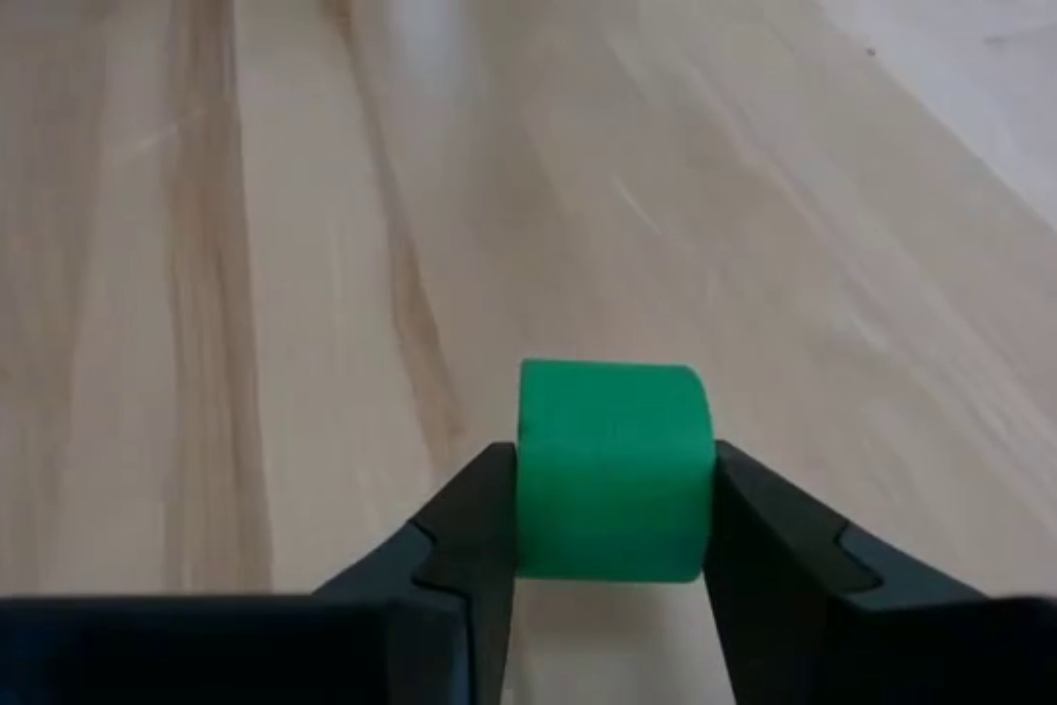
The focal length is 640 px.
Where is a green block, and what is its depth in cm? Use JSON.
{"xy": [615, 429], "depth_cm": 9.6}
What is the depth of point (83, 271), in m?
0.186
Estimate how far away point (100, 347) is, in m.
0.170
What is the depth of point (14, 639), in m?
0.036
